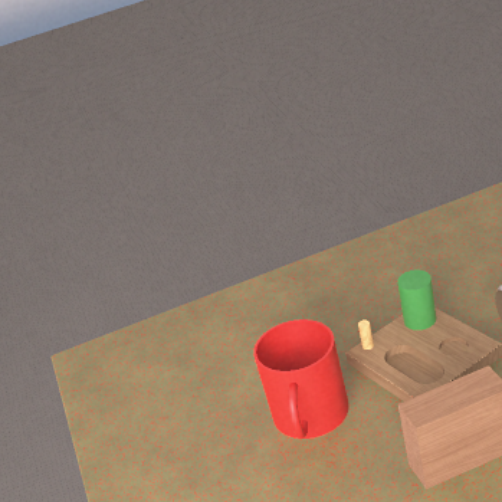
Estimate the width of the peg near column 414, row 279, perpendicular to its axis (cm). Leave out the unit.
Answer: 4
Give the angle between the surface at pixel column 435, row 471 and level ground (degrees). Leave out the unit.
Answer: 90
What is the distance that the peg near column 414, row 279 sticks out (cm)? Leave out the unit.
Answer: 6
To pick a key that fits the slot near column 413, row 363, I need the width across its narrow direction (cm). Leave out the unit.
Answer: 4
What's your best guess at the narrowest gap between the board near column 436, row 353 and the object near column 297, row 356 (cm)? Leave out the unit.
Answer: 4
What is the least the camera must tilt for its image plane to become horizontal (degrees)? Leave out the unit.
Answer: 58
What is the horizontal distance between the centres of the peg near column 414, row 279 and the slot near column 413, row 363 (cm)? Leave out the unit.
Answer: 8
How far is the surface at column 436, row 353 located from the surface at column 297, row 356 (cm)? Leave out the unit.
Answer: 17
